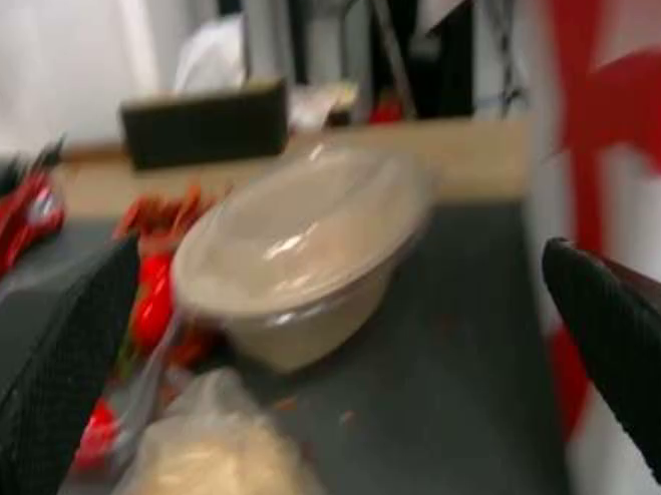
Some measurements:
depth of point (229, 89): 66.4 centimetres
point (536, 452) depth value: 26.3 centimetres
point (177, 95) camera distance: 67.5 centimetres
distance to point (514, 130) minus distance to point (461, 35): -167.8 centimetres
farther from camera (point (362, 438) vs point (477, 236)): point (477, 236)
